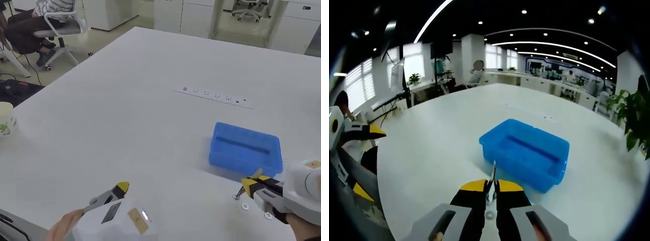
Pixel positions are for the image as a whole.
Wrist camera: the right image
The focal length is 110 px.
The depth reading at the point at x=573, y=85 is 2.954 m.
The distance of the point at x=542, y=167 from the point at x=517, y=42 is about 5.189 m.
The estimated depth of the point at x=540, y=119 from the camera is 0.388 m.
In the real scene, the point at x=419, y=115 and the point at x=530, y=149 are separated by 0.498 m, point to point.
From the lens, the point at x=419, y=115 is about 0.430 m away.
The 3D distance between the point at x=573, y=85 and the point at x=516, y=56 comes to 3.331 m.
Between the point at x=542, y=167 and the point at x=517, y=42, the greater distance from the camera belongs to the point at x=517, y=42.
